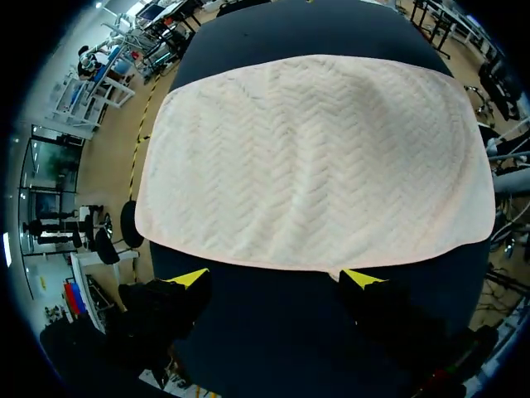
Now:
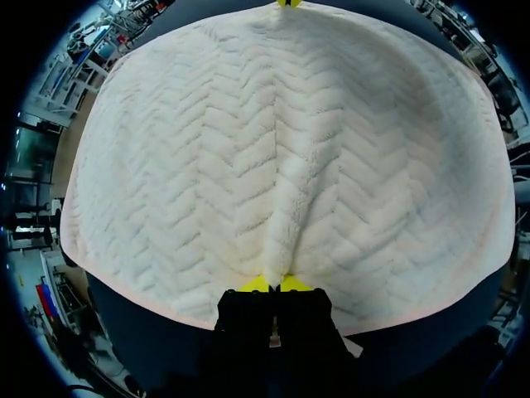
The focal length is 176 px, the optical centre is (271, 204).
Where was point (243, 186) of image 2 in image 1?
[273, 187]
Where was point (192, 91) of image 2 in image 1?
[242, 134]
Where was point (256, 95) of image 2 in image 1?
[278, 140]
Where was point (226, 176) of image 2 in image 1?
[265, 182]
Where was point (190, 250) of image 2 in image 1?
[245, 219]
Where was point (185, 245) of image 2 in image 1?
[243, 216]
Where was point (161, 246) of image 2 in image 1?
[228, 218]
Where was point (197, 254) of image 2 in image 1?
[249, 221]
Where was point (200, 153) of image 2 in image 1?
[251, 171]
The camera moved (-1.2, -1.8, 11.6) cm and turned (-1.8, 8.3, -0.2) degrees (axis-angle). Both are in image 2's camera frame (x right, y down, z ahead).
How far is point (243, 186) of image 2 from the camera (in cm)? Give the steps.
In image 1: (273, 187)
Lens distortion: small
Without the rotation = (273, 187) rotated by (1.8, -8.3, 0.2) degrees = (247, 181)
Parallax in y = 181 - 186 = -5 px, too small to triangulate
Estimated depth: about 10.2 cm
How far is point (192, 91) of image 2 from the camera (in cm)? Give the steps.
In image 1: (242, 134)
Lens distortion: too large to triangulate
Estimated depth: about 10.6 cm
